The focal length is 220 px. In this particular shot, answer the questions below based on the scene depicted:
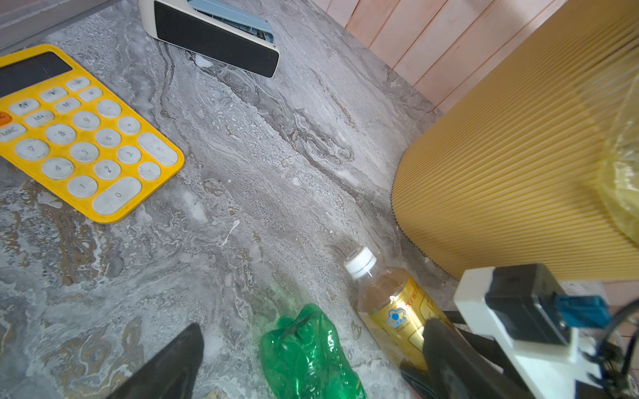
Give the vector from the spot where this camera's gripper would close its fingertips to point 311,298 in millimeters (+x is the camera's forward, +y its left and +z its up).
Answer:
(134, 2, -37)

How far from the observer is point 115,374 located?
0.493 ft

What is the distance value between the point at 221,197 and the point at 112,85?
145 millimetres

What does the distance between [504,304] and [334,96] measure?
333 mm

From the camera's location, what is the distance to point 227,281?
0.200 m

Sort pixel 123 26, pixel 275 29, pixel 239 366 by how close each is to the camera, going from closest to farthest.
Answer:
pixel 239 366
pixel 123 26
pixel 275 29

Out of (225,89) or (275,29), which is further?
(275,29)

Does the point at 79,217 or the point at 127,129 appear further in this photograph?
the point at 127,129

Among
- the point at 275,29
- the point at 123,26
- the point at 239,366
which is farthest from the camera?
the point at 275,29

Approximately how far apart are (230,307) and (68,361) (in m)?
0.101

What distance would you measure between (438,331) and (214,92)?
0.298 m

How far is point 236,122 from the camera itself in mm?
264

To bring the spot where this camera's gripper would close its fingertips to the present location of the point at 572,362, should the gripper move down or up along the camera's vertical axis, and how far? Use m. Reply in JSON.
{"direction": "down", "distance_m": 0.024}

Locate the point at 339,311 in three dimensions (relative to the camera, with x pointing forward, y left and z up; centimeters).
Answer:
(23.6, -2.8, -10.4)

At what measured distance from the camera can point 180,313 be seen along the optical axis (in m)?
0.178

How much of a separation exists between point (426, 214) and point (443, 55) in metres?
0.392

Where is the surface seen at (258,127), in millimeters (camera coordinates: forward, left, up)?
(274, 68, 89)

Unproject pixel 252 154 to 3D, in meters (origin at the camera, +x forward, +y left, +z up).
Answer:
(0.258, 0.070, 0.055)

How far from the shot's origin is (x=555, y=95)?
17.3 cm

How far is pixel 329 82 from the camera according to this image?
372 millimetres

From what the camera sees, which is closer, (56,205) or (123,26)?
(56,205)

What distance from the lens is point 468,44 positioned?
452mm

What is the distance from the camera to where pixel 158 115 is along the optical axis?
0.744 feet

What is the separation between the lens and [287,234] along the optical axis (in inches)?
9.49

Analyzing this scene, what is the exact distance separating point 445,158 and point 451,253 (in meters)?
0.117

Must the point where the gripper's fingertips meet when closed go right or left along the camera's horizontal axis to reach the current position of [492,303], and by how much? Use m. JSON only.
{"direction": "right", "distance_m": 0.102}

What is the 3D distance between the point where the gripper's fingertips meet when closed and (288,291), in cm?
13.1
